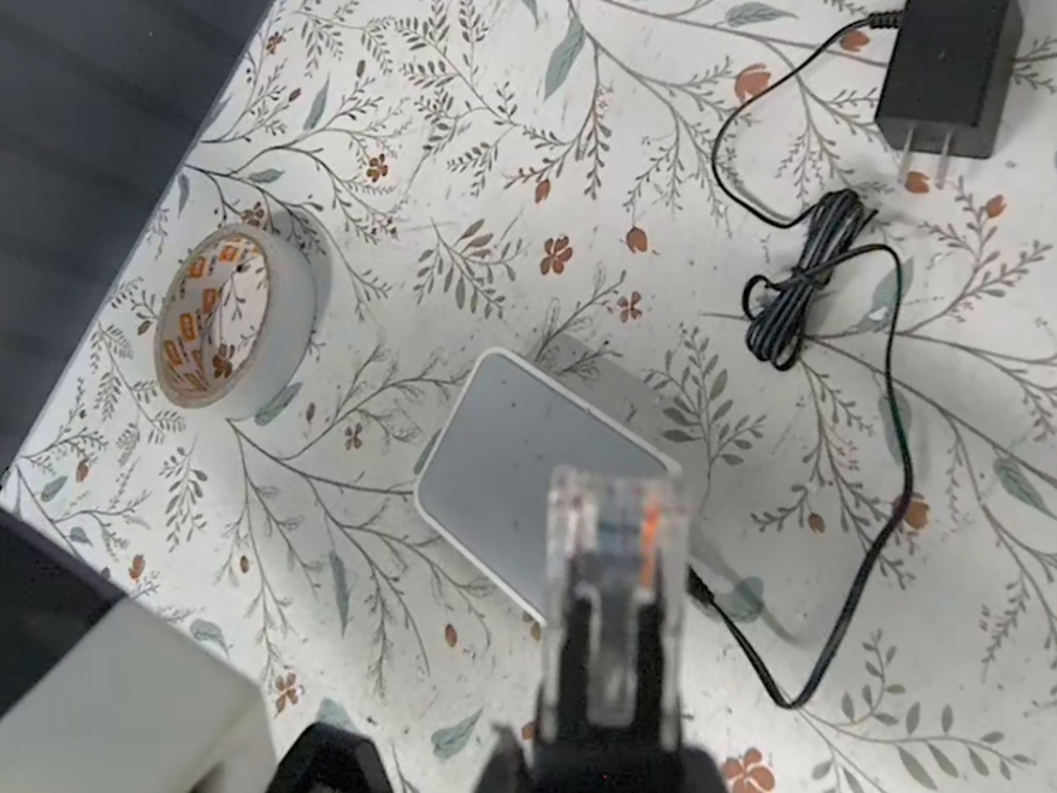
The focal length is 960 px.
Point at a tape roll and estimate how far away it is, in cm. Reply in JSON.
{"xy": [242, 368], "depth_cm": 45.2}
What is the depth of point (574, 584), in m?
0.083
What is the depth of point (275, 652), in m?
0.421
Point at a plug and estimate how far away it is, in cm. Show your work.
Location: (959, 20)
Edge pixels: (888, 64), (1007, 92)
Apparent size = √((1007 − 888)² + (92 − 64)²) = 122 px
True size ≈ 3.8 cm
Depth = focal length × true size / apparent size = 960 × 3.8 / 122 = 29.9 cm
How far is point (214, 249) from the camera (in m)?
0.505
